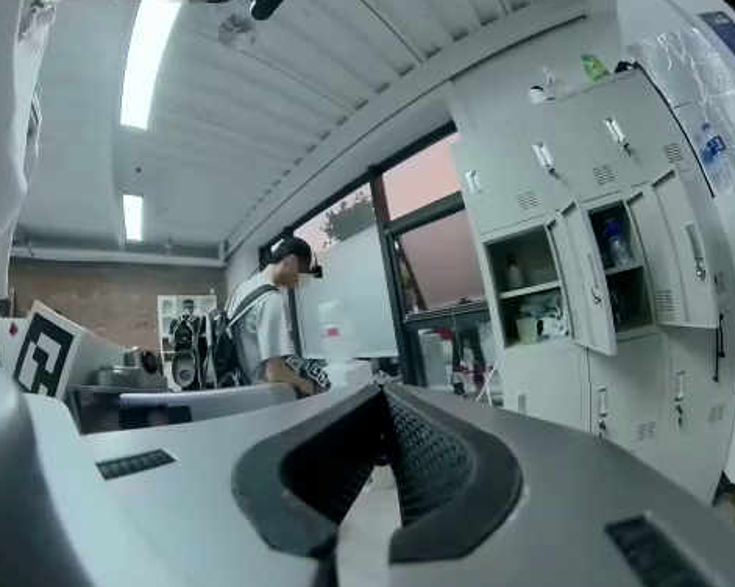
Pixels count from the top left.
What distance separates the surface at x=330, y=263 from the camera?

2596 mm

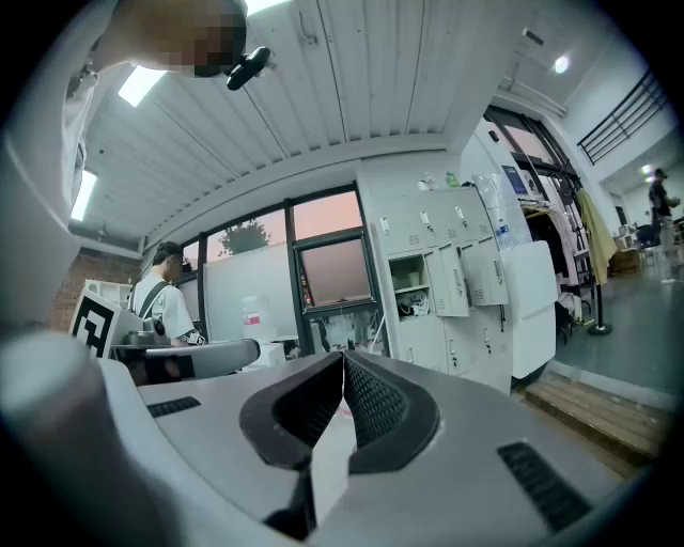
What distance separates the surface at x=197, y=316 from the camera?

2072 mm

